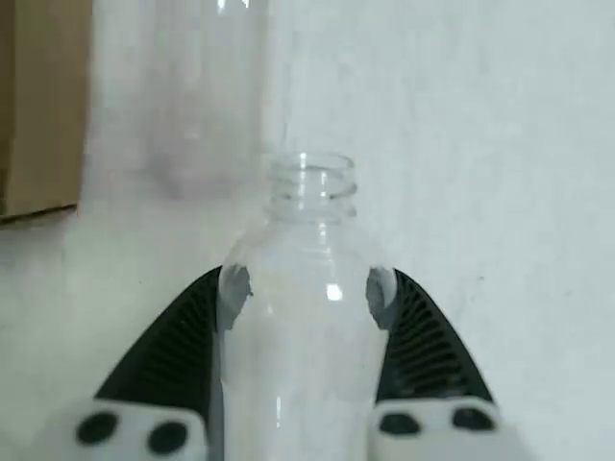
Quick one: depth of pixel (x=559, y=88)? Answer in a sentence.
The camera is 18.4 centimeters from pixel (x=559, y=88).
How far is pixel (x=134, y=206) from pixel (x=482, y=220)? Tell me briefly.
Just about 14.6 centimeters.
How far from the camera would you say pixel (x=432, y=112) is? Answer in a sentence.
It's roughly 17.9 centimeters from the lens.
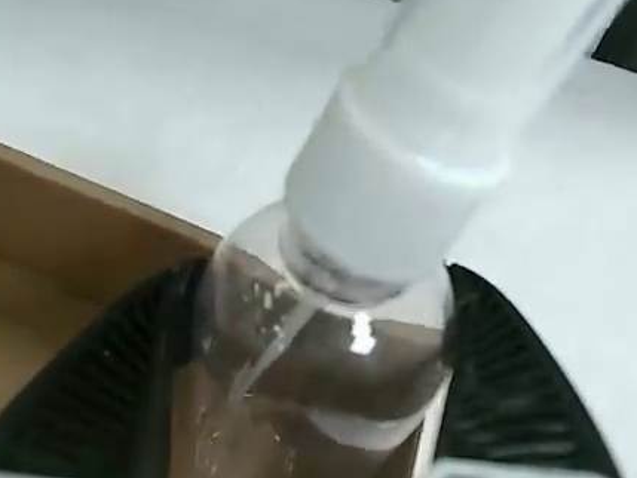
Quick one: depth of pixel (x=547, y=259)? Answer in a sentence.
The camera is 25.3 centimeters from pixel (x=547, y=259).
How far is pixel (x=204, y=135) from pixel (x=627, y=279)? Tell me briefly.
Just about 16.7 centimeters.
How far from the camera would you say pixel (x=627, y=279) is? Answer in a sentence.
It's roughly 25.6 centimeters from the lens.
